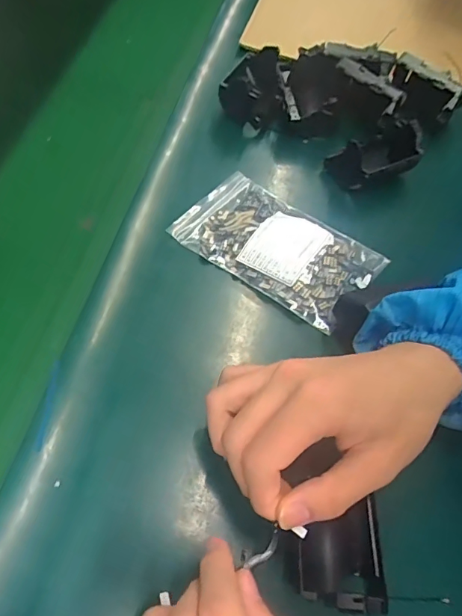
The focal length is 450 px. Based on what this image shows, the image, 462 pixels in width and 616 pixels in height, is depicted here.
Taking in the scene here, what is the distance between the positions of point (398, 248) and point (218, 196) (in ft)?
0.576

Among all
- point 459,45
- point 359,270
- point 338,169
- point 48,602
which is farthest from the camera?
point 459,45

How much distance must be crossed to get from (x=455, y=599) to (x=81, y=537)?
0.240 meters

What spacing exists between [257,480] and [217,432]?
0.150 feet

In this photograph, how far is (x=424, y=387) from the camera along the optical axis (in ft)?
0.800

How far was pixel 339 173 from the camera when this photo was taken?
436 mm

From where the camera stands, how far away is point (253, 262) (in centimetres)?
35.9

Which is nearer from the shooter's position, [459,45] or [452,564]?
[452,564]

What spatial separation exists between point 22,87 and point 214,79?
194 mm

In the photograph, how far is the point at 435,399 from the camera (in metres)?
0.248

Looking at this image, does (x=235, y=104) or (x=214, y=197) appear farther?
(x=235, y=104)

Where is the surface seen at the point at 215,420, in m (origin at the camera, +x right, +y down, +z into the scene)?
(-0.010, 0.067, 0.253)

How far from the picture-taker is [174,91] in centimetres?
125.5

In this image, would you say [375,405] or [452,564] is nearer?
[375,405]

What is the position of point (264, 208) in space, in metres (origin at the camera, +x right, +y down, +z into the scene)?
(0.025, -0.079, 0.398)

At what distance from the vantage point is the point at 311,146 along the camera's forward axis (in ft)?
1.551

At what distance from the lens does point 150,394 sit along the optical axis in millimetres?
295

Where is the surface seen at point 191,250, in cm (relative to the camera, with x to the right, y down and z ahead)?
(-3.4, -4.3, 37.0)

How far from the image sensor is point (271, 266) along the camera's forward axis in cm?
35.4

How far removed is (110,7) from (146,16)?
93 millimetres

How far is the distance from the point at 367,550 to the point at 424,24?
674 mm

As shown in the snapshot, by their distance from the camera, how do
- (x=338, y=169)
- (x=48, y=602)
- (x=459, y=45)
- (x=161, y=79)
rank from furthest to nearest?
(x=161, y=79) → (x=459, y=45) → (x=338, y=169) → (x=48, y=602)

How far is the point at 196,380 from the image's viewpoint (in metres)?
0.306
